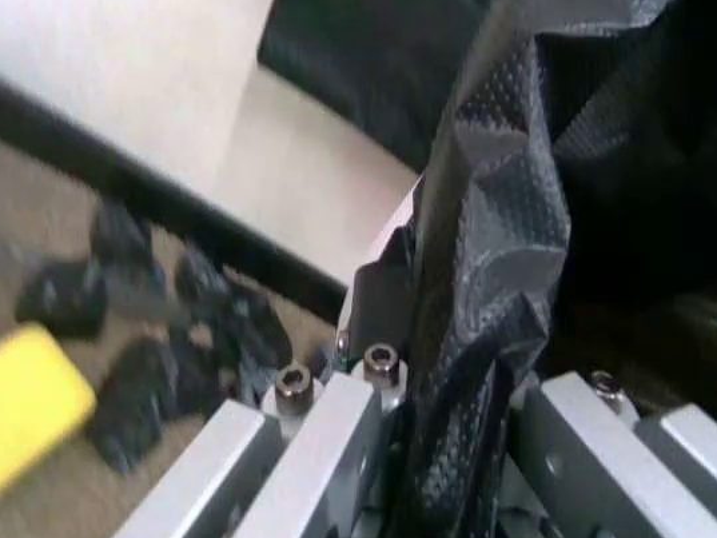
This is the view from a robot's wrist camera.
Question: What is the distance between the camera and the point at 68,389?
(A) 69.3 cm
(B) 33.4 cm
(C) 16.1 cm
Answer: B

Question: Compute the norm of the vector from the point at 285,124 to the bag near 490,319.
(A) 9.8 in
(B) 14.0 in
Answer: B

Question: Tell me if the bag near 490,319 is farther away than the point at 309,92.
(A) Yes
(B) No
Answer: B

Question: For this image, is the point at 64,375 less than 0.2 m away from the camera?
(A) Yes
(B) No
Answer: B

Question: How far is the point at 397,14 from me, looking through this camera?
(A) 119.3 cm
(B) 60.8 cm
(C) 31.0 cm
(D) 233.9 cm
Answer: C

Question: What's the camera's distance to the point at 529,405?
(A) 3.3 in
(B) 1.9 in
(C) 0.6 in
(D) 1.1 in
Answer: A

